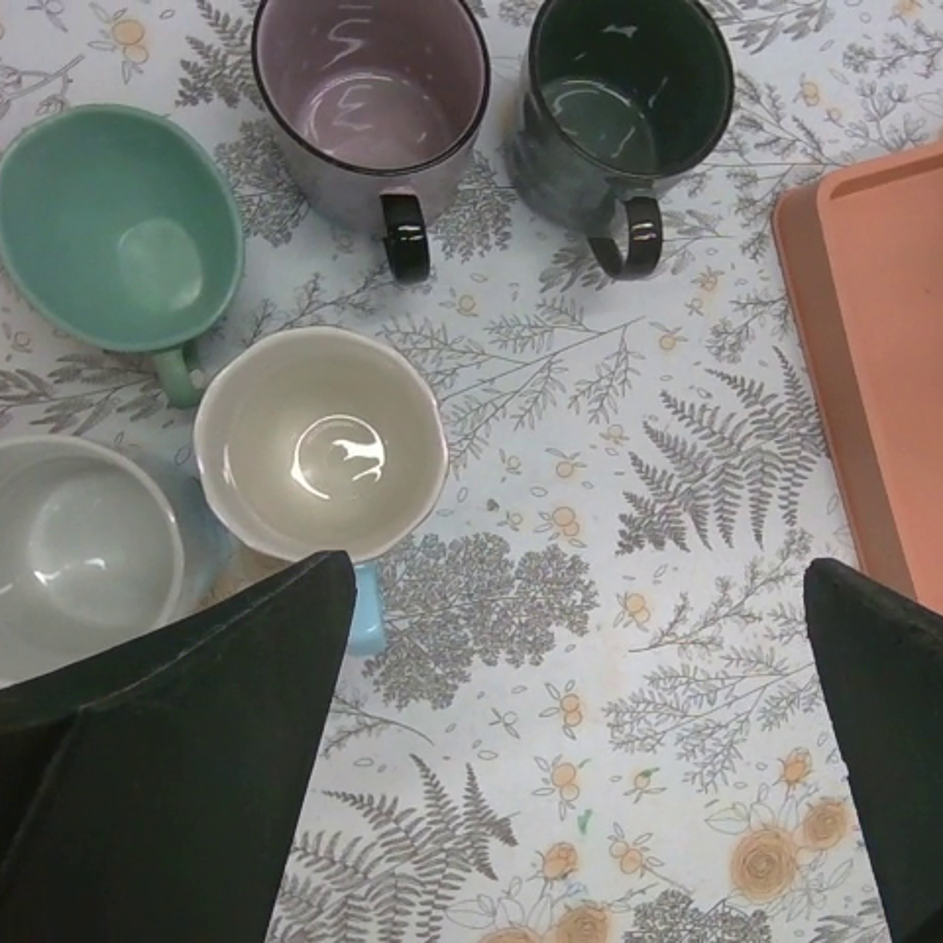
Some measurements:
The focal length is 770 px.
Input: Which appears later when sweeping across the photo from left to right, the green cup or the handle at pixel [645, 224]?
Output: the handle
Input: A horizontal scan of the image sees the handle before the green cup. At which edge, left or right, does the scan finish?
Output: left
